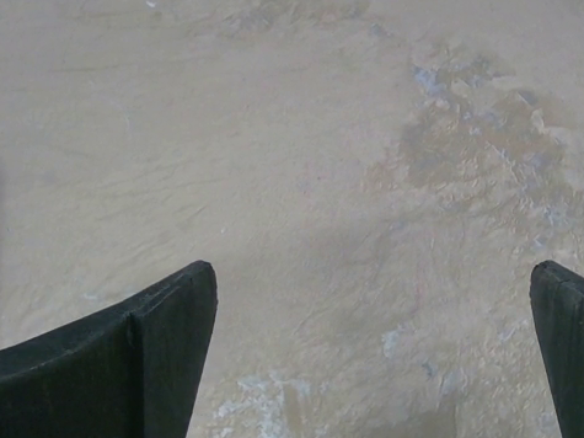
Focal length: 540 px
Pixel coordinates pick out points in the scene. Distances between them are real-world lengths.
**What's the distance between the spot at pixel (x=578, y=224) and the spot at pixel (x=373, y=293)?**
approximately 9.5 cm

**What's the distance between the spot at pixel (x=64, y=412) and the spot at pixel (x=327, y=81)?**
approximately 22.5 cm

**What's the distance between the spot at pixel (x=35, y=65) and the spot at pixel (x=101, y=203)?**
approximately 10.9 cm

**is the spot at pixel (x=578, y=224) closer than 11 cm to the camera
Write 1 for yes and 0 for no.**
0

**what depth is the spot at pixel (x=64, y=412) at**
approximately 8.4 cm

**Quick one: how much further out is the spot at pixel (x=35, y=65) than the spot at pixel (x=373, y=293)?**
approximately 10.0 cm

**how about the spot at pixel (x=101, y=203), is it farther than 10 cm from the camera
Write 1 for yes and 0 for no.**
1

